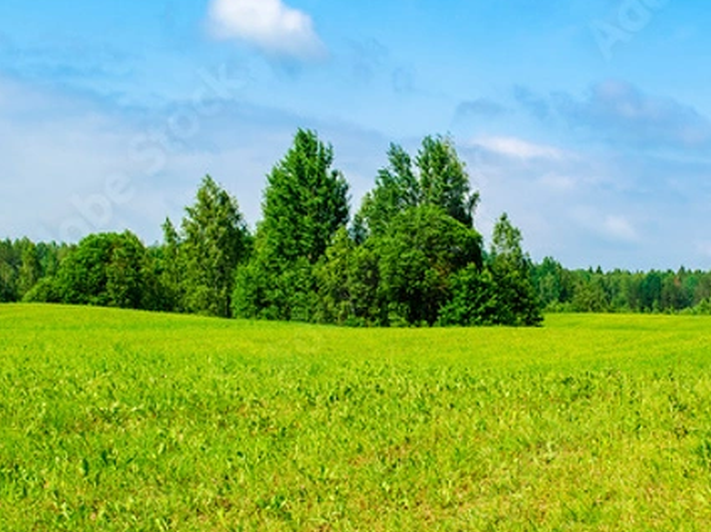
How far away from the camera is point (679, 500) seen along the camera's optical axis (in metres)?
7.09

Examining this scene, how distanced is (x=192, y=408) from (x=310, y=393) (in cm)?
209

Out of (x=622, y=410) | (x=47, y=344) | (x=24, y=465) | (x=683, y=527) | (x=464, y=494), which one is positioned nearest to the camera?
(x=683, y=527)

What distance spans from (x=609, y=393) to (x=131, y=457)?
316 inches

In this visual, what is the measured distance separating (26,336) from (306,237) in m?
42.4

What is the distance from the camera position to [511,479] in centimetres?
824

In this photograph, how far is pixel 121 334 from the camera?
33.5 m

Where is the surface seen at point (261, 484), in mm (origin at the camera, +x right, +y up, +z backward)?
(-1052, -2459, -8528)

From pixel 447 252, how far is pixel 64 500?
56.3m

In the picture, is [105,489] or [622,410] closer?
[105,489]

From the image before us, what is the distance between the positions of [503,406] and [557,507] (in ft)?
15.6

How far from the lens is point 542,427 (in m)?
10.4

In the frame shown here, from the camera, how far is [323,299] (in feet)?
214

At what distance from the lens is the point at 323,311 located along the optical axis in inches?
2560

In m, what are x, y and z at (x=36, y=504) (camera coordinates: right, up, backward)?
(-3.33, -2.50, -8.09)

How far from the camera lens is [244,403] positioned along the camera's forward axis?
12918 millimetres

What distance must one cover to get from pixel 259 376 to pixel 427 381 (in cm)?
364

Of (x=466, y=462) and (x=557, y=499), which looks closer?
(x=557, y=499)

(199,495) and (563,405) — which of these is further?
(563,405)

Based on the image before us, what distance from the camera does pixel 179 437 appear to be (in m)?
10.6

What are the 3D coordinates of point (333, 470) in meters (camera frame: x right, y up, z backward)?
(-0.25, -2.40, -8.80)

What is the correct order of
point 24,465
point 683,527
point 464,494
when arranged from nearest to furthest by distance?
point 683,527
point 464,494
point 24,465

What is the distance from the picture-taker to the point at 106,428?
11.3m
